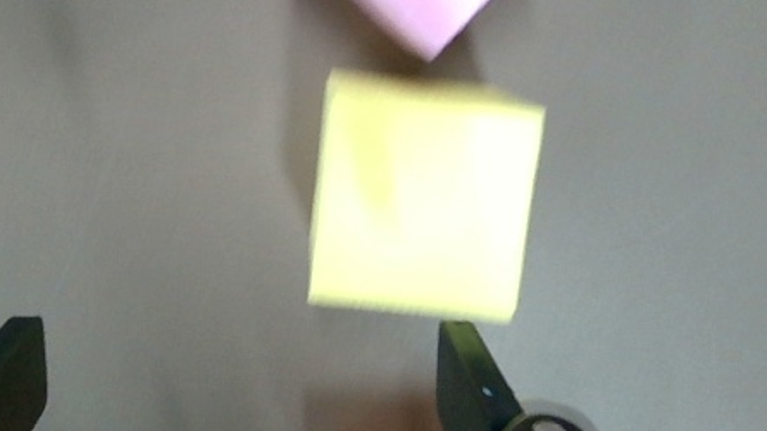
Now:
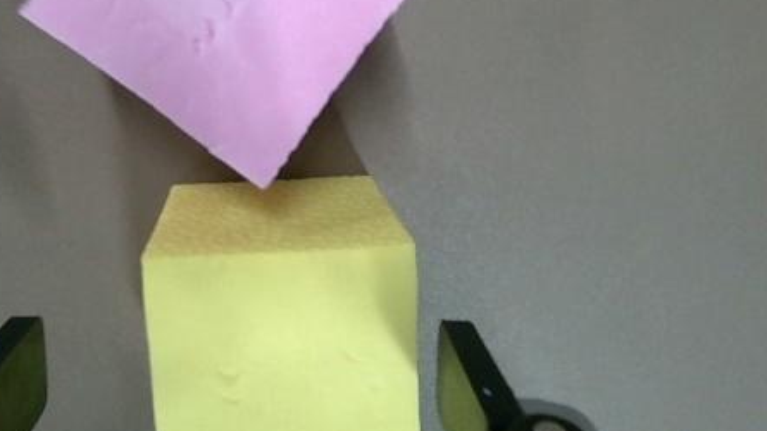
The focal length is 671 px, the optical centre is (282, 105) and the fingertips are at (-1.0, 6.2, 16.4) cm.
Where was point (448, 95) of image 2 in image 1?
[566, 36]
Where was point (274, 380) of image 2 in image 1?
[415, 206]
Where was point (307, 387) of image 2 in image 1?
[440, 216]
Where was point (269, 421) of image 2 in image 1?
[405, 238]
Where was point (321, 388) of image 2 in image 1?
[450, 219]
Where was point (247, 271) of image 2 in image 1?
[410, 115]
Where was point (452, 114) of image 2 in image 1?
[566, 52]
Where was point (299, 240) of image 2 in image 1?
[450, 102]
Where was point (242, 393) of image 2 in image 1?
[387, 212]
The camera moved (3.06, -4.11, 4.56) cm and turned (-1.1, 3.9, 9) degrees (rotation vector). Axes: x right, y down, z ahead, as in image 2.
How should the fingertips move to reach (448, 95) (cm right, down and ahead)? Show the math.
Match in image 1: (566, 36)
Lens distortion: small
Without the rotation = (566, 36) rotated by (1.1, -3.9, -9) degrees = (500, -14)
Disparity in y = -14 - 95 = -109 px
Pixels from centre = -14 - 105 = -119 px
Depth = (focal length * move down - pixels from centre * move ahead) / disparity = (671 * (-4.11) - (-119) * 4.56) / (-109) = (-2757.81 - (-542.64)) / (-109) = -2215.17 / (-109) = 20.3 cm
Right of the camera = (x - centre x) * depth / focal length = (448 - 282) * 20.3 / 671 = 5.0 cm
Down from the camera = (y - centre y) * depth / focal length = (95 - 105) * 20.3 / 671 = -0.3 cm
Offset = (right, down, depth) - fingertips = (5.0, -0.3, 20.3) - (-1.0, 6.2, 16.4) = (6.0, -6.5, 3.9) cm
Between the fingers? no
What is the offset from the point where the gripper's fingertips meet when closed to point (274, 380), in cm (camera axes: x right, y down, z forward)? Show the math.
Match in image 1: (415, 206)
Lens distortion: small
Without the rotation = (415, 206) rotated by (1.1, -3.9, -9) degrees = (381, 174)
Disparity in y = 174 - 380 = -206 px
Pixels from centre = 174 - 105 = 69 px
Depth = (focal length * move down - pixels from centre * move ahead) / disparity = (671 * (-4.11) - 69 * 4.56) / (-206) = (-2757.81 - 314.64) / (-206) = -3072.45 / (-206) = 14.9 cm
Right of the camera = (x - centre x) * depth / focal length = (274 - 282) * 14.9 / 671 = -0.2 cm
Down from the camera = (y - centre y) * depth / focal length = (380 - 105) * 14.9 / 671 = 6.1 cm
Offset = (right, down, depth) - fingertips = (-0.2, 6.1, 14.9) - (-1.0, 6.2, 16.4) = (0.8, -0.1, -1.5) cm
Between the fingers? yes
